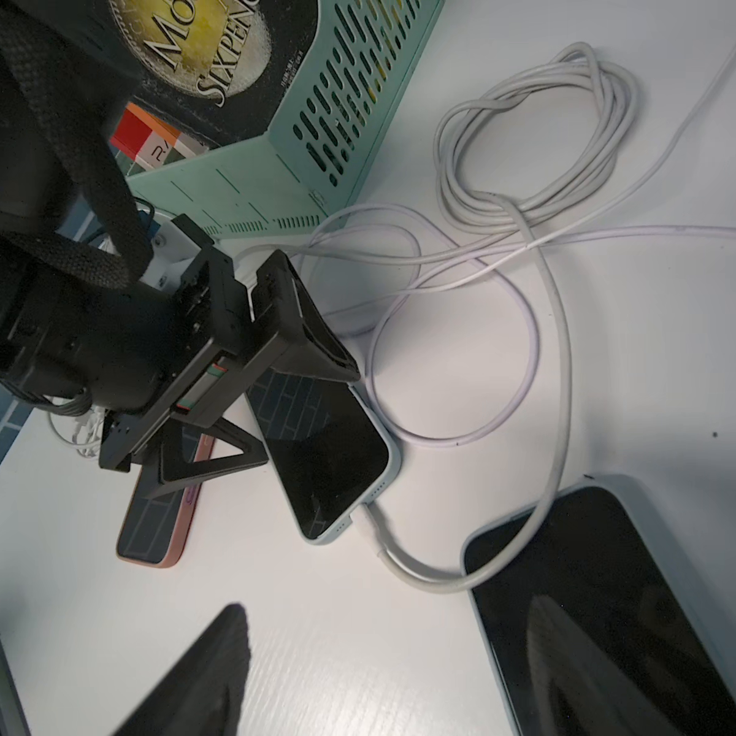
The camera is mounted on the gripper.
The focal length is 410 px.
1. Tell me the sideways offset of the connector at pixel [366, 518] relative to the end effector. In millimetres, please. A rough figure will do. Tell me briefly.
6 millimeters to the left, roughly.
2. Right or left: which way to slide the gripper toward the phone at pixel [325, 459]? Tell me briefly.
Left, judging by the image.
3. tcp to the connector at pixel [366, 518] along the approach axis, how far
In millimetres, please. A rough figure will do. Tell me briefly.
106 millimeters along the approach axis.
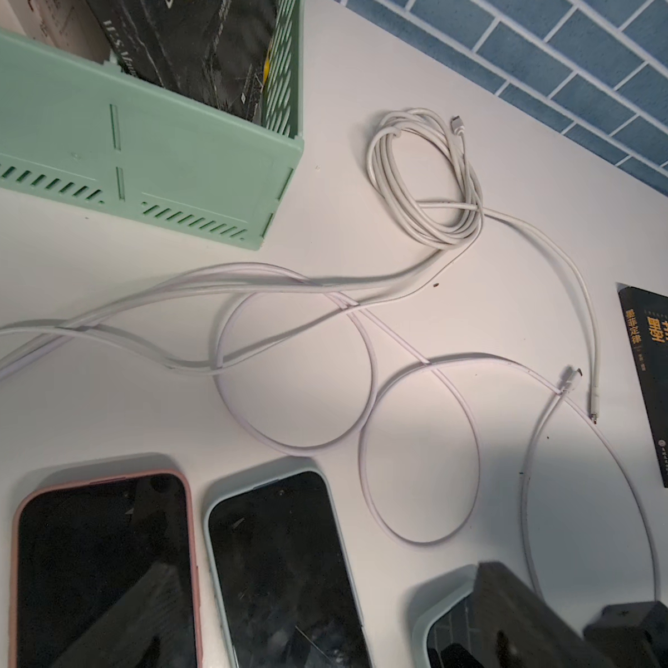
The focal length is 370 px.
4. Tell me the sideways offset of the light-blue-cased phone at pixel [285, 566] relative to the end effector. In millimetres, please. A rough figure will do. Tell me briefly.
25 millimeters to the left, roughly.
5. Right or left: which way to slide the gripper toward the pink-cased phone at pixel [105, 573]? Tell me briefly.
Left, judging by the image.
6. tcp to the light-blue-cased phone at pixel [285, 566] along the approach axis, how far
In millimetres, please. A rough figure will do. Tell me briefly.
68 millimeters along the approach axis.
